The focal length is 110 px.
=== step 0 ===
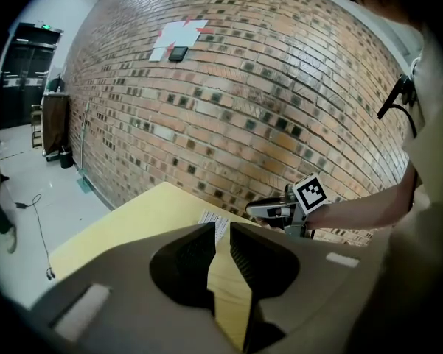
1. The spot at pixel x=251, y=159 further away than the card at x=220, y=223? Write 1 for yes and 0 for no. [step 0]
1
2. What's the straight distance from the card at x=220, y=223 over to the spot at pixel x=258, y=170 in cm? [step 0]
As the crow flies, the card at x=220, y=223 to the spot at pixel x=258, y=170 is 28.8 cm.
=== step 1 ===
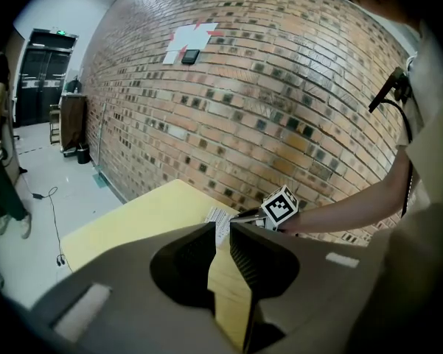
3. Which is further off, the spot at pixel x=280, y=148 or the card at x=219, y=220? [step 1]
Of the pair the spot at pixel x=280, y=148 and the card at x=219, y=220, the one farther out is the spot at pixel x=280, y=148.
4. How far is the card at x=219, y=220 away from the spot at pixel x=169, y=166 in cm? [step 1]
Taking depth into account, the card at x=219, y=220 and the spot at pixel x=169, y=166 are 47.3 cm apart.
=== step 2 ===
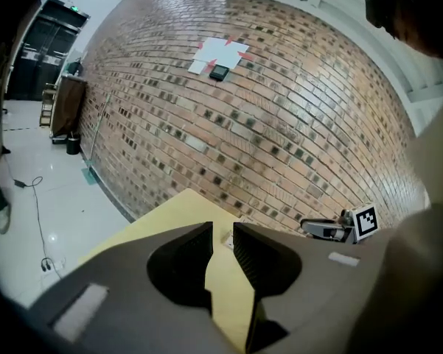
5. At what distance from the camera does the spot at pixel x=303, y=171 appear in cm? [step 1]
From where the picture was taken, the spot at pixel x=303, y=171 is about 43.0 cm away.
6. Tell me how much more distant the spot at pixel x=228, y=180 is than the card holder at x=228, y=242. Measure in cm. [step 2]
Taking the card holder at x=228, y=242 as the reference, the spot at pixel x=228, y=180 is farther away by 19.6 cm.
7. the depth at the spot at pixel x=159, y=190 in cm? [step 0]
The range from the camera to the spot at pixel x=159, y=190 is 50.9 cm.
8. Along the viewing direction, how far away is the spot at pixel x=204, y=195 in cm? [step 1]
From where the picture was taken, the spot at pixel x=204, y=195 is about 60.7 cm away.
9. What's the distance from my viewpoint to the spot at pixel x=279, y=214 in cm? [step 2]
Seen from the camera, the spot at pixel x=279, y=214 lies at a depth of 60.2 cm.
